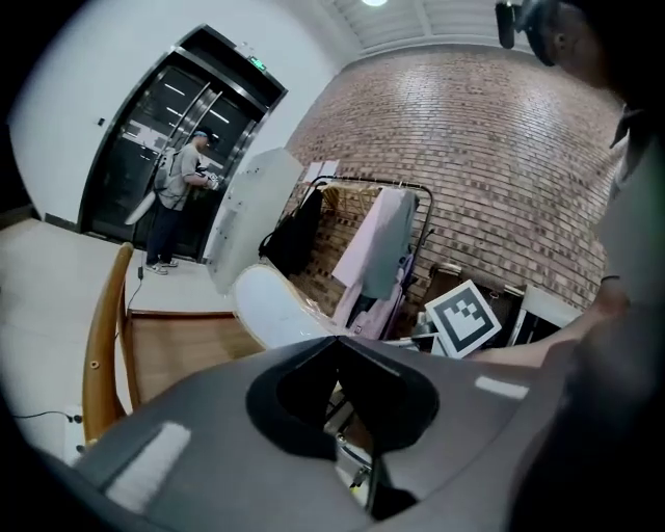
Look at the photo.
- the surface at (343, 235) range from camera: 1.34 m
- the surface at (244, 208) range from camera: 1.62 m
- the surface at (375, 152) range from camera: 1.31 m
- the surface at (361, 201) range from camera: 1.17 m
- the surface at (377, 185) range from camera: 1.05 m
